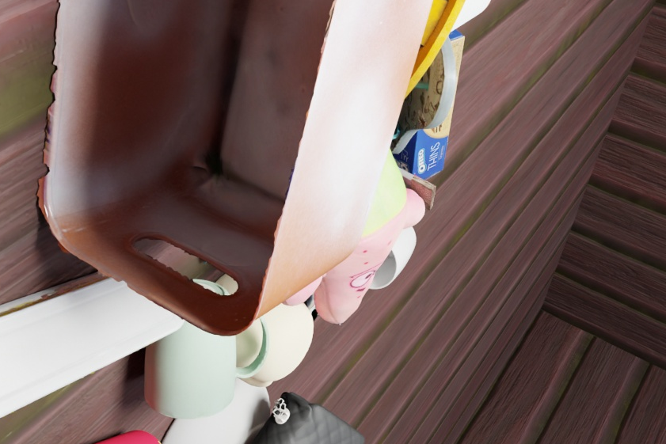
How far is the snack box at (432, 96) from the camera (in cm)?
88.9
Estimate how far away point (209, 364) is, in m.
0.614
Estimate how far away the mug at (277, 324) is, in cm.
74.3
